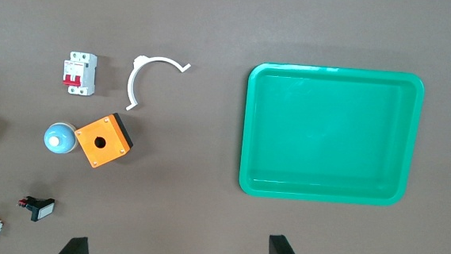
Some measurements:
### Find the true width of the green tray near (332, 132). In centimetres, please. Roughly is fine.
33cm

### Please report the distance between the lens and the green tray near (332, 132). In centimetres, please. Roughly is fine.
61cm

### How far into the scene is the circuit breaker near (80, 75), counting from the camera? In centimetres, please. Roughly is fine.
55cm

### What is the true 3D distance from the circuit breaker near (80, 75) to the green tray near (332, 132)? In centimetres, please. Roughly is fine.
50cm

